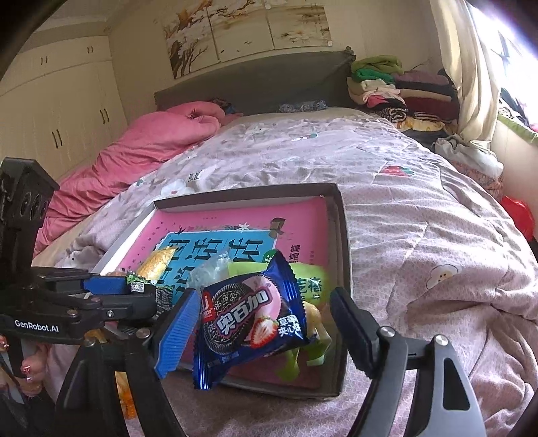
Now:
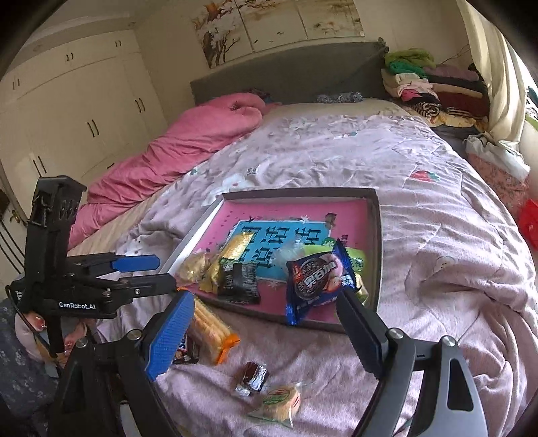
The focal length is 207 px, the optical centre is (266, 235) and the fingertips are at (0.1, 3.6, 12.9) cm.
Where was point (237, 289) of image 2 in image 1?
[151, 321]
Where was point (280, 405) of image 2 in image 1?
out of view
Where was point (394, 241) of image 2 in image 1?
[368, 250]
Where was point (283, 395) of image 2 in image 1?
out of view
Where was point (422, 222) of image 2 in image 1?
[402, 221]
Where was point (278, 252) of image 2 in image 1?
[203, 272]
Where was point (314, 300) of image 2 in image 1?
[231, 358]
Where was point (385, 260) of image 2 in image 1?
[356, 278]
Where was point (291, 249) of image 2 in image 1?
[210, 267]
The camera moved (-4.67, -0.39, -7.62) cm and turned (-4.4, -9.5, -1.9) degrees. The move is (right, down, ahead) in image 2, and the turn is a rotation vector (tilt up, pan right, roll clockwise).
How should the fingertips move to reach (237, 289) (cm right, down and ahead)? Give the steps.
Match in image 1: (151, 321)
Lens distortion: too large to triangulate
Depth ~ 23.5 cm
Right of the camera ~ -3.3 cm
Down from the camera ~ 6.3 cm
Offset = (right, down, depth) - fingertips = (-3.3, 6.3, 23.5) - (0.1, 3.6, 12.9) = (-3.4, 2.7, 10.6) cm
Between the fingers? no
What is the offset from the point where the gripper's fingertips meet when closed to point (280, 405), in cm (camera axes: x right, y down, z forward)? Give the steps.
Match in image 1: out of view, so can't triangulate
Depth ~ 12.9 cm
Right of the camera ~ 1.2 cm
Down from the camera ~ 14.3 cm
Offset = (right, down, depth) - fingertips = (1.2, 14.3, 12.9) - (0.1, 3.6, 12.9) = (1.1, 10.7, 0.0) cm
Between the fingers? no
